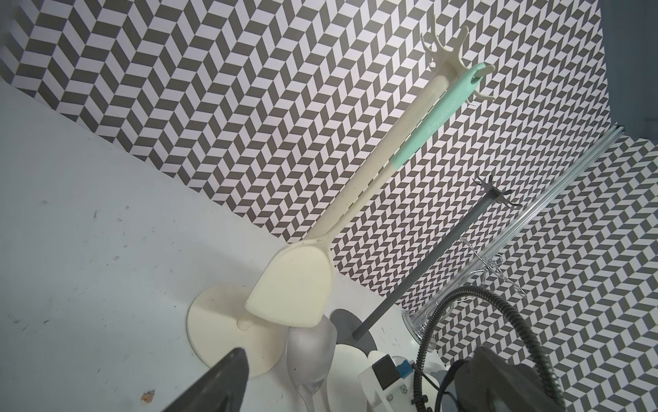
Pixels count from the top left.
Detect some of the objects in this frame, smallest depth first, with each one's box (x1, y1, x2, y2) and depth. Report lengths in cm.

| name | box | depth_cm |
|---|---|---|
| white spatula with green handle | [245, 63, 491, 327] | 26.4 |
| metal spoon | [286, 315, 337, 412] | 30.9 |
| dark gray utensil stand | [330, 175, 521, 355] | 51.9 |

